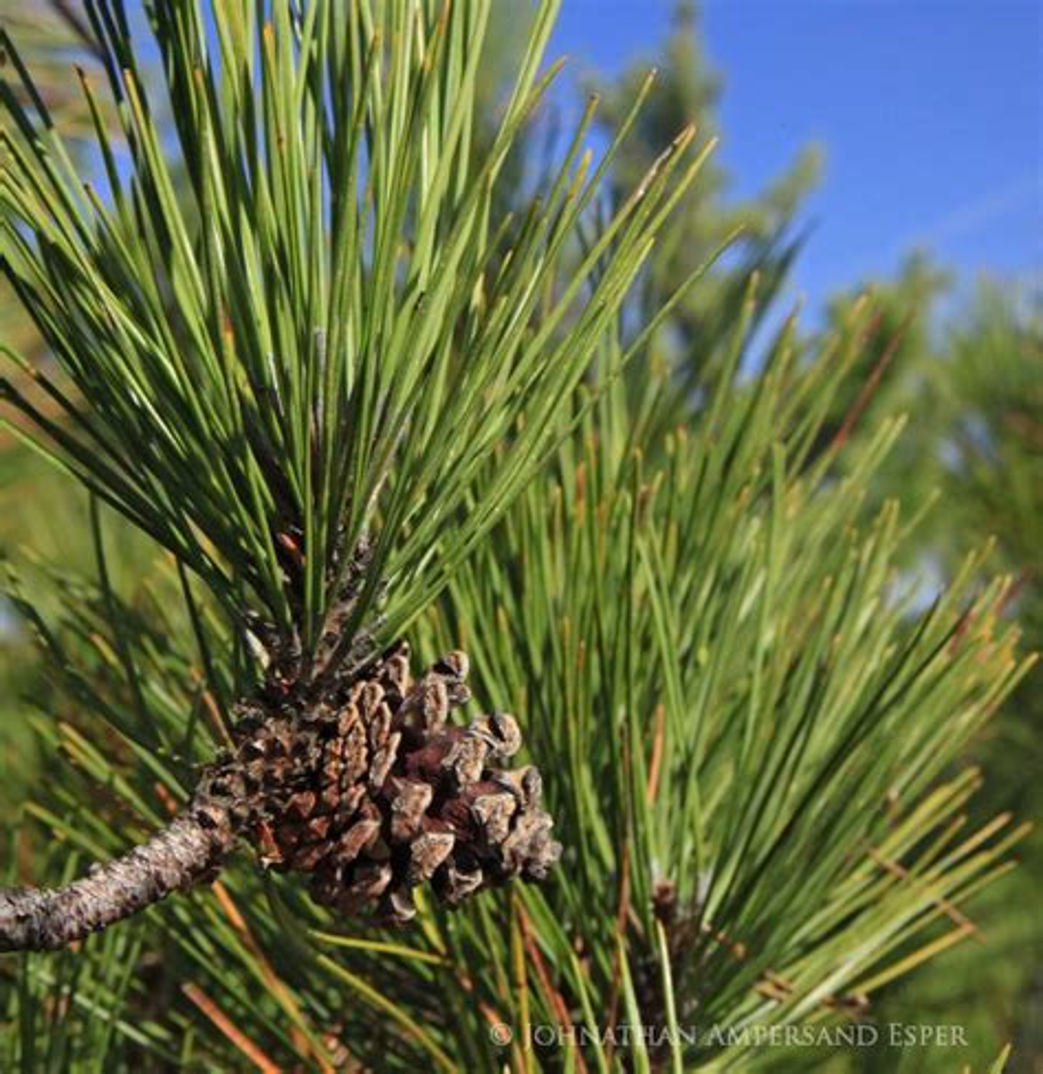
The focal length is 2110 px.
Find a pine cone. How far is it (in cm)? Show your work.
Position in the image: (386, 793)
Opposite edges: (210, 771), (549, 819)
Apparent span = √((549 - 210)² + (819 - 771)²) = 342 px
Actual span ≈ 5.8 cm
Depth = focal length · actual span / apparent span = 2110 · 5.8 / 342 = 35.8 cm
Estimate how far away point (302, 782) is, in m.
0.36
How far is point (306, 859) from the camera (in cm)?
35.8
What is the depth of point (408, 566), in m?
0.36
